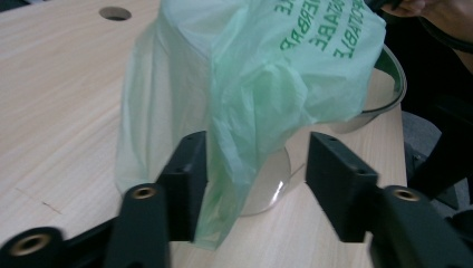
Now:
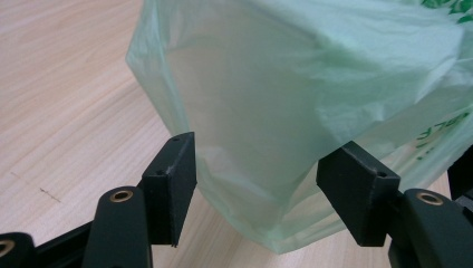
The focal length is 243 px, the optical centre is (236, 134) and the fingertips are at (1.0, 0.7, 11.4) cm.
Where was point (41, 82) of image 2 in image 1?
[42, 104]
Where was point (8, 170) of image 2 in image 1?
[13, 186]
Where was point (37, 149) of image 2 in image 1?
[39, 166]
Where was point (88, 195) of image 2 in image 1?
[86, 207]
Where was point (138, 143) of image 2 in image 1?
[130, 160]
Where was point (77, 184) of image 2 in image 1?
[76, 197]
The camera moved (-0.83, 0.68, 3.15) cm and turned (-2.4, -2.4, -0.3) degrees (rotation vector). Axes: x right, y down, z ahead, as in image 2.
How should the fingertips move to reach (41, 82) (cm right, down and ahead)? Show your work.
Match in image 1: (42, 104)
Lens distortion: small
With the camera's turn undone = (42, 104) rotated by (2.4, 2.4, 0.3) degrees = (57, 94)
Disparity in x = 57 - 41 = 16 px
Pixels from centre = 57 - 236 = -179 px
Depth = (focal length · move right - pixels from centre · move ahead) / disparity = (243 · (-0.83) - (-179) · 3.15) / 16 = (-201.69 - (-563.85)) / 16 = 362.16 / 16 = 22.6 cm
Right of the camera ≈ -18.3 cm
Down from the camera ≈ -4.9 cm
Offset = (right, down, depth) - fingertips = (-18.3, -4.9, 22.6) - (1.0, 0.7, 11.4) = (-19.3, -5.6, 11.2) cm
If I closed now, would that point be between the fingertips? no
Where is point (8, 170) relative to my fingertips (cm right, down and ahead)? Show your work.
Match in image 1: (13, 186)
Lens distortion: small
With the camera's turn undone = (13, 186) rotated by (2.4, 2.4, 0.3) degrees = (32, 173)
Disparity in x = 32 - 8 = 24 px
Pixels from centre = 32 - 236 = -204 px
Depth = (focal length · move right - pixels from centre · move ahead) / disparity = (243 · (-0.83) - (-204) · 3.15) / 24 = (-201.69 - (-642.6)) / 24 = 440.91 / 24 = 18.4 cm
Right of the camera ≈ -17.5 cm
Down from the camera ≈ 2.8 cm
Offset = (right, down, depth) - fingertips = (-17.5, 2.8, 18.4) - (1.0, 0.7, 11.4) = (-18.5, 2.1, 7.0) cm
If I closed now, would that point be between the fingertips? no
